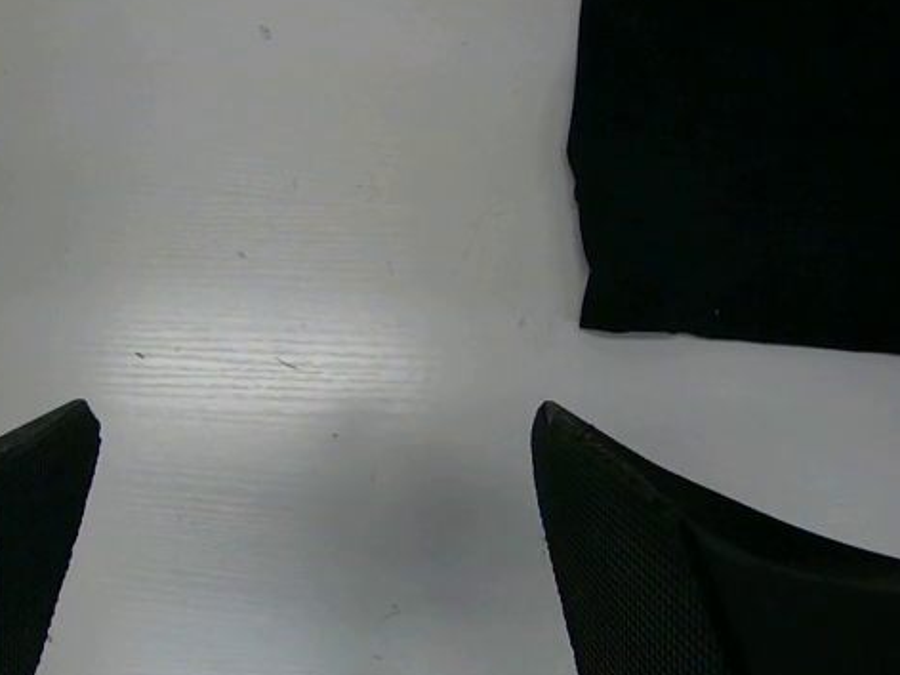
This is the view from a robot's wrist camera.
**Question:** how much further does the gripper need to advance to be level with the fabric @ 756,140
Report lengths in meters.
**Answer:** around 0.227 m

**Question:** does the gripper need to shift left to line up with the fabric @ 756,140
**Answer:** nope

